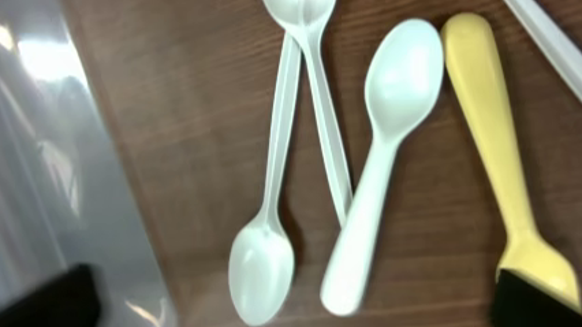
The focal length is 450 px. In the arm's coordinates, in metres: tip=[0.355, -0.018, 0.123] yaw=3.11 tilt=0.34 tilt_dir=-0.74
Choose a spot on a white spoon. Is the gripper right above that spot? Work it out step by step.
White spoon: at (405, 73)
Where the gripper would land: (364, 140)
Error right in the image ≈ 0.018 m
Error up in the image ≈ 0.035 m
Image right, in the arm's axes = (cos(yaw), sin(yaw)) = (cos(3.11), sin(3.11)) = (-1.000, 0.032)
Image up, in the arm's axes = (-sin(yaw), cos(yaw)) = (-0.032, -1.000)
Move = error right × image right + error up × image up = 0.018 × (-1.000, 0.032) + 0.035 × (-0.032, -1.000) = (-0.019, -0.034) m
Goal = tip + move = (0.355, -0.018) + (-0.019, -0.034) = (0.336, -0.052) m
Length of the move = √((-0.019)² + (-0.034)²) = 0.039 m
Lined up (within 0.02 m)? 0.039 ≥ 0.02, so no
